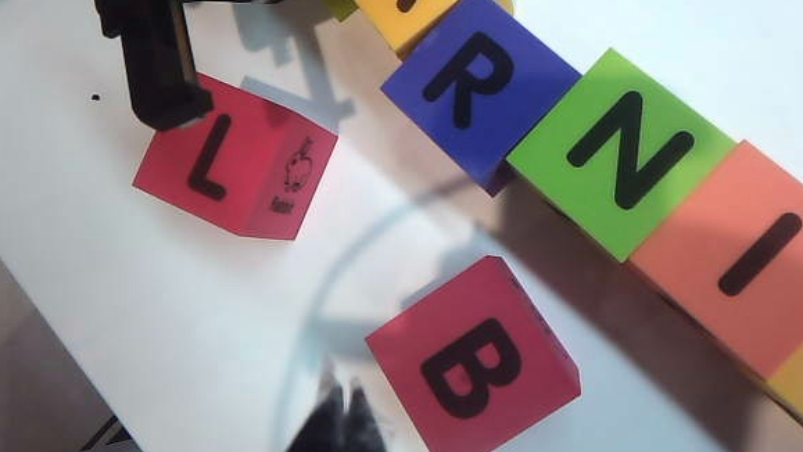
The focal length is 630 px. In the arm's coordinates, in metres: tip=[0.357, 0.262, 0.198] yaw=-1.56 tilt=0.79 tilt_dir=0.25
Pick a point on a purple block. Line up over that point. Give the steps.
Purple block: pixel (480, 81)
Going straight down, the gripper lands at: (459, 345)
Offset right in the image ≈ 0.008 m
Offset up in the image ≈ 0.088 m
Image right, in the arm's axes = (cos(yaw), sin(yaw)) = (cos(-1.56), sin(-1.56)) = (0.011, -1.000)
Image up, in the arm's axes = (-sin(yaw), cos(yaw)) = (1.000, 0.011)
Move = offset right * image right + offset up * image up = 0.008 * (0.011, -1.000) + 0.088 * (1.000, 0.011) = (0.088, -0.007) m
Target = tip + move = (0.357, 0.262) + (0.088, -0.007) = (0.445, 0.255) m
Length of the move = sqrt(0.088^2 + (-0.007)^2) = 0.088 m
Lined up before the move (within 0.02 m)? 0.088 >= 0.02, so no
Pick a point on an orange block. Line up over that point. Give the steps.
Orange block: pixel (745, 254)
Going straight down, the gripper lands at: (459, 345)
Offset right in the image ≈ 0.086 m
Offset up in the image ≈ 0.029 m
Image right, in the arm's axes = (cos(yaw), sin(yaw)) = (cos(-1.56), sin(-1.56)) = (0.011, -1.000)
Image up, in the arm's axes = (-sin(yaw), cos(yaw)) = (1.000, 0.011)
Move = offset right * image right + offset up * image up = 0.086 * (0.011, -1.000) + 0.029 * (1.000, 0.011) = (0.030, -0.086) m
Target = tip + move = (0.357, 0.262) + (0.030, -0.086) = (0.387, 0.176) m
Length of the move = sqrt(0.030^2 + (-0.086)^2) = 0.091 m
Lined up before the move (within 0.02 m)? 0.091 >= 0.02, so no
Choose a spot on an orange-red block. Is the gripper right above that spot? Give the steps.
Orange-red block: pixel (243, 168)
Going straight down, the gripper lands at: (459, 345)
Offset right in the image ≈ -0.080 m
Offset up in the image ≈ 0.060 m
Image right, in the arm's axes = (cos(yaw), sin(yaw)) = (cos(-1.56), sin(-1.56)) = (0.011, -1.000)
Image up, in the arm's axes = (-sin(yaw), cos(yaw)) = (1.000, 0.011)
Move = offset right * image right + offset up * image up = -0.080 * (0.011, -1.000) + 0.060 * (1.000, 0.011) = (0.059, 0.081) m
Target = tip + move = (0.357, 0.262) + (0.059, 0.081) = (0.416, 0.343) m
Length of the move = sqrt(0.059^2 + 0.081^2) = 0.100 m
Lined up (within 0.02 m)? 0.100 >= 0.02, so no
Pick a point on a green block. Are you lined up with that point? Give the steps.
Green block: pixel (569, 154)
Going straight down, the gripper lands at: (459, 345)
Offset right in the image ≈ 0.037 m
Offset up in the image ≈ 0.062 m
Image right, in the arm's axes = (cos(yaw), sin(yaw)) = (cos(-1.56), sin(-1.56)) = (0.011, -1.000)
Image up, in the arm's axes = (-sin(yaw), cos(yaw)) = (1.000, 0.011)
Move = offset right * image right + offset up * image up = 0.037 * (0.011, -1.000) + 0.062 * (1.000, 0.011) = (0.062, -0.036) m
Target = tip + move = (0.357, 0.262) + (0.062, -0.036) = (0.419, 0.226) m
Length of the move = sqrt(0.062^2 + (-0.036)^2) = 0.072 m
Lined up (within 0.02 m)? 0.072 >= 0.02, so no
